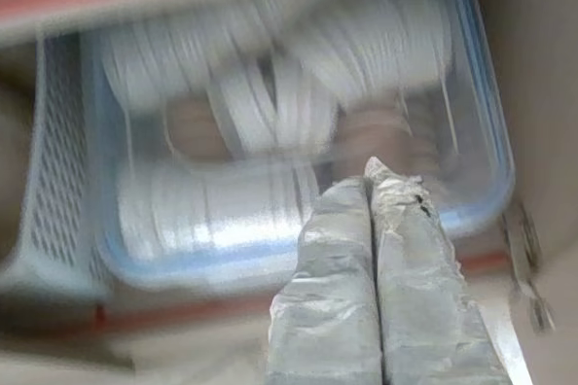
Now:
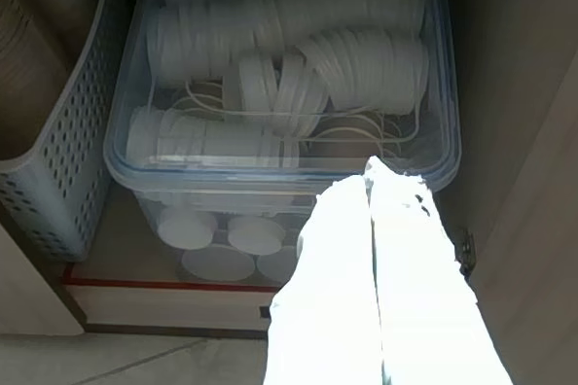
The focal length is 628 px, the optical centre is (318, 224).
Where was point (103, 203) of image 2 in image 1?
hidden
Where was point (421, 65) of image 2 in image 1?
[441, 29]
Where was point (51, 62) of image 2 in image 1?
[5, 130]
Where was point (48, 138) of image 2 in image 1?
[32, 221]
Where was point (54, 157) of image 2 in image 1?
[45, 233]
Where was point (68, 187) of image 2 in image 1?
[72, 250]
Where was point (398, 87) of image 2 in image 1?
[416, 63]
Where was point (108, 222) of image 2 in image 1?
hidden
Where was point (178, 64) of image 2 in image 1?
[152, 93]
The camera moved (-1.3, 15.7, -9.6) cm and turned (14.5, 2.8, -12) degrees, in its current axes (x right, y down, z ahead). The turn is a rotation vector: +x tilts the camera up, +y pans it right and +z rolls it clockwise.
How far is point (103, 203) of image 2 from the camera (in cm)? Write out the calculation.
Same point in image 1: hidden, so can't triangulate
Estimated depth ≈ 76.4 cm
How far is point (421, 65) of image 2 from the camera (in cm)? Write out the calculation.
Same point in image 1: (441, 29)
Lens distortion: small
Corrected for the turn = (441, 29) rotated by (-14.5, -2.8, 12) degrees = (425, 219)
Parallax in y = 219 - 65 = 154 px
Pixels from centre = 219 - 224 = -5 px
Depth = (focal length * move down - pixels from centre * move ahead) / parallax = (628 * 15.7 - (-5) * (-9.6)) / 154 = (9859.6 - 48) / 154 = 9811.6 / 154 = 63.7 cm
